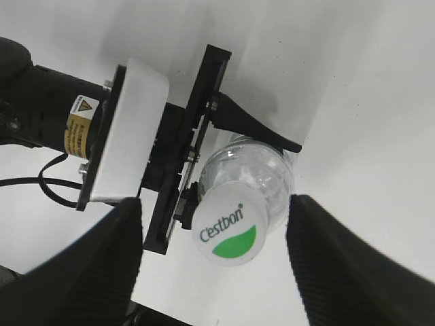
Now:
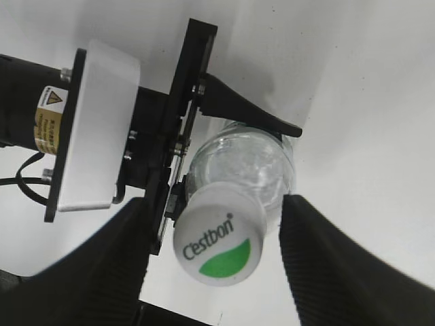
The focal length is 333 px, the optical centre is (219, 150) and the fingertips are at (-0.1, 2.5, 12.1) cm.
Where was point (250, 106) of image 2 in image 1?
[256, 123]
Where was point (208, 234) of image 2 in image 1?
[221, 220]
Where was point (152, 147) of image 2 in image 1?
[169, 153]
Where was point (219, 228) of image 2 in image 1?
[231, 215]
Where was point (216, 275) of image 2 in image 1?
[226, 256]
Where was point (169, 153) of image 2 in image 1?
[183, 160]
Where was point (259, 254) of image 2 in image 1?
[263, 240]
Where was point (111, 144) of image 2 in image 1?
[140, 145]
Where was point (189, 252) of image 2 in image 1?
[205, 235]
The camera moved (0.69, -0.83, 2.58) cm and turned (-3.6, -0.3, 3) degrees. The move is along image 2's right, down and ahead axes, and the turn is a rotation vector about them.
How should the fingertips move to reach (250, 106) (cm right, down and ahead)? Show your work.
In image 1: (256, 123)
Lens distortion: small
Corrected for the turn = (256, 123) rotated by (3.6, 0.3, -3) degrees = (256, 100)
Disparity in x = 256 - 250 = 6 px, too small to triangulate
Depth by eye ~ 21.0 cm
Right of the camera = (x - centre x) * depth / focal length = (250 - 219) * 21.0 / 333 = 2.0 cm
Down from the camera = (y - centre y) * depth / focal length = (106 - 150) * 21.0 / 333 = -2.8 cm
Offset = (right, down, depth) - fingertips = (2.0, -2.8, 21.0) - (-0.1, 2.5, 12.1) = (2.1, -5.3, 8.9) cm
Between the fingers? no
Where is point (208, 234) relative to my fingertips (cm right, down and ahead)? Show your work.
In image 1: (221, 220)
Lens distortion: small
Corrected for the turn = (221, 220) rotated by (3.6, 0.3, -3) degrees = (226, 198)
Disparity in y = 198 - 234 = -36 px
Pixels from centre = 198 - 150 = 48 px
Depth = (focal length * move down - pixels from centre * move ahead) / disparity = (333 * (-0.83) - 48 * 2.58) / (-36) = (-276.39 - 123.84) / (-36) = -400.23 / (-36) = 11.1 cm
Right of the camera = (x - centre x) * depth / focal length = (208 - 219) * 11.1 / 333 = -0.4 cm
Down from the camera = (y - centre y) * depth / focal length = (234 - 150) * 11.1 / 333 = 2.8 cm
Offset = (right, down, depth) - fingertips = (-0.4, 2.8, 11.1) - (-0.1, 2.5, 12.1) = (-0.3, 0.3, -1.0) cm
Between the fingers? yes
